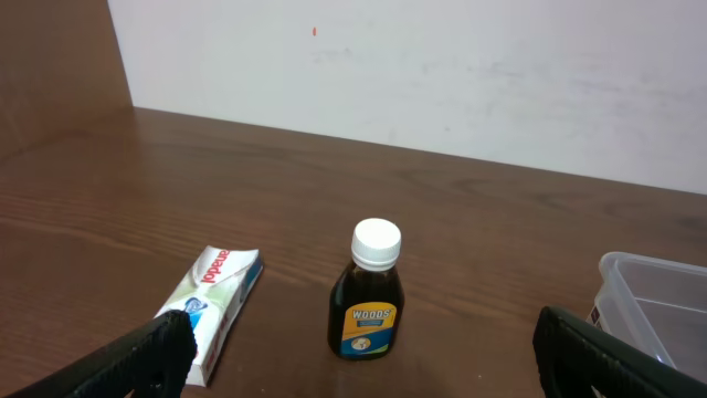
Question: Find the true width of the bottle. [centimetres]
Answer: I'd put it at 4.6 cm.

